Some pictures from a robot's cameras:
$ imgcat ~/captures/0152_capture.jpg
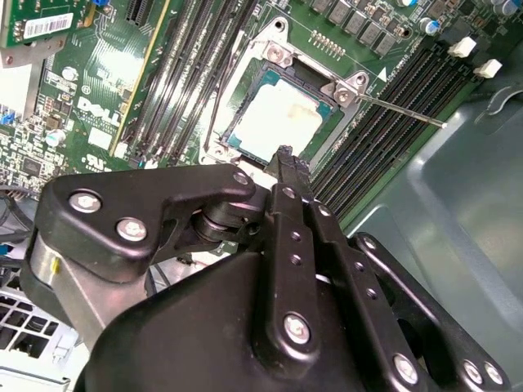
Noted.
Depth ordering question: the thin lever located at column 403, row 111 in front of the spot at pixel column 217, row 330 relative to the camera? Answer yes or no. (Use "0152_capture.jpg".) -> No
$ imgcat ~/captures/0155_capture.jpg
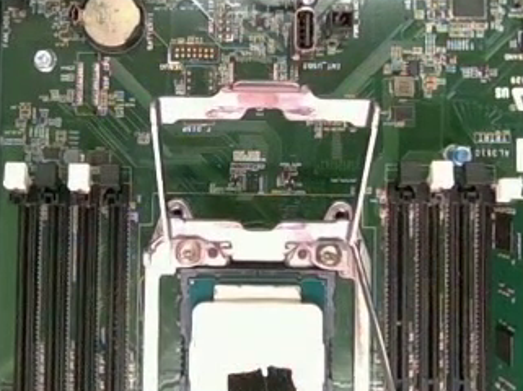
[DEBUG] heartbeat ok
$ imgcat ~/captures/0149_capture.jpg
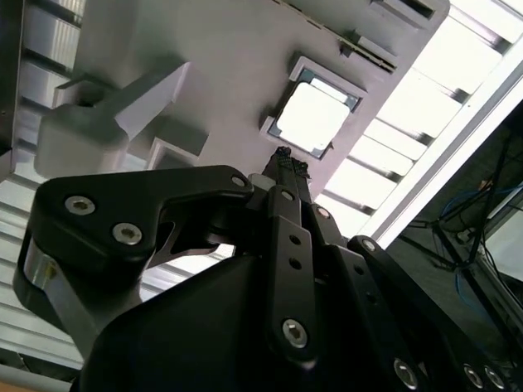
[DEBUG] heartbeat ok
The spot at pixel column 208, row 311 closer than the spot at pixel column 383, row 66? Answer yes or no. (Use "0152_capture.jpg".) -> Yes
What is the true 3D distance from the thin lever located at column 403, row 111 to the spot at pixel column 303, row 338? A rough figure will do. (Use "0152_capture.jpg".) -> About 125 millimetres, straight-line.
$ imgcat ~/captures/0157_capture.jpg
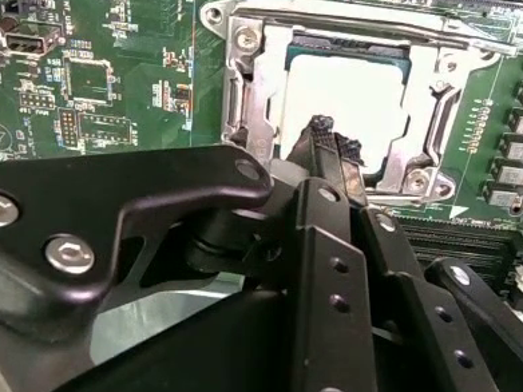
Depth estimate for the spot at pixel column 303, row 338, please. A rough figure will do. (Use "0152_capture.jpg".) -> It's roughly 61 millimetres from the lens.
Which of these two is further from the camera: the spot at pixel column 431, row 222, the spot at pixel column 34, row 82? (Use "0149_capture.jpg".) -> My answer is the spot at pixel column 431, row 222.
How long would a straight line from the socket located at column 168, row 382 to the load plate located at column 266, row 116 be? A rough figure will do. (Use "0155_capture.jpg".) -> approx 95 millimetres
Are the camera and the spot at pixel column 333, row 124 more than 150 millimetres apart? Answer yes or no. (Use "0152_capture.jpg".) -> Yes
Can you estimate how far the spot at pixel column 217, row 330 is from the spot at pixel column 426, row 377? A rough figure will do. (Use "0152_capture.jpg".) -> It's about 45 millimetres.
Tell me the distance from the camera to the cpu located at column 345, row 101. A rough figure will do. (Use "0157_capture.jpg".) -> The cpu located at column 345, row 101 sits about 185 millimetres away.
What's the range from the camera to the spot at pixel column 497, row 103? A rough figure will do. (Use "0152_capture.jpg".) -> Roughly 174 millimetres from the viewpoint.
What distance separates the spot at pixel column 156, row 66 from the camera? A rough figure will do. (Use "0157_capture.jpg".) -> 192 millimetres, roughly.
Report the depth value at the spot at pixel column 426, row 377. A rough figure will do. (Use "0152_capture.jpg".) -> About 66 millimetres.
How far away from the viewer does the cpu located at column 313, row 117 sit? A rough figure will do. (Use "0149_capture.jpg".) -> 238 millimetres or so.
